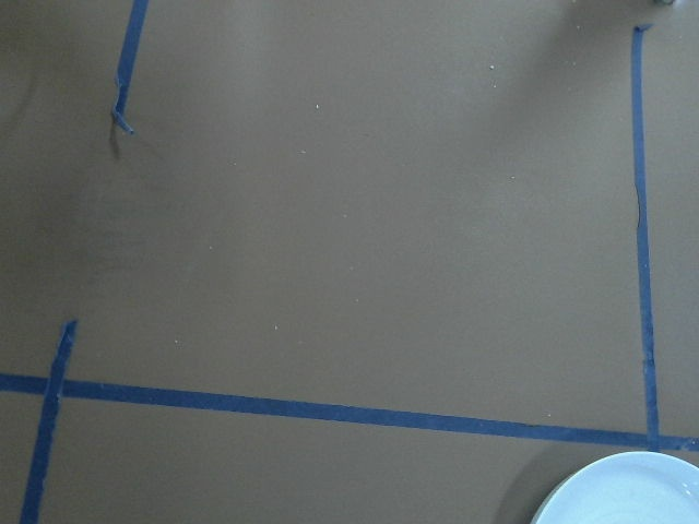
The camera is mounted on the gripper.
measured depth of the spot at pixel column 431, row 122 (cm): 38.7
camera range to the spot at pixel column 6, row 218 (cm): 31.7
the spot at pixel column 673, row 116 depth (from camera) (cm): 43.0
the spot at pixel column 380, row 298 depth (from camera) (cm): 35.1
